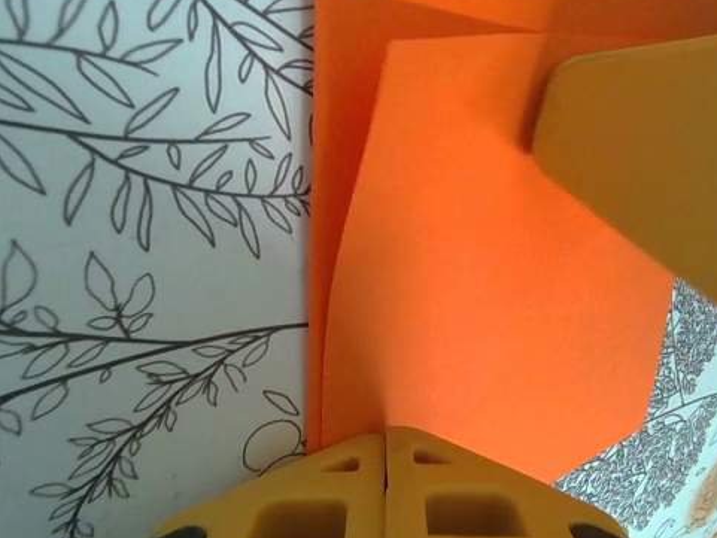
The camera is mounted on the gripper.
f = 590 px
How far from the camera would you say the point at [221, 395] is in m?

0.075 m.

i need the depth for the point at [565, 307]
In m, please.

0.108 m.

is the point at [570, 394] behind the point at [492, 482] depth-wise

Yes.

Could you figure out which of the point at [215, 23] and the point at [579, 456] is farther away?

The point at [579, 456].

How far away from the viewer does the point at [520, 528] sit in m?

0.066 m.

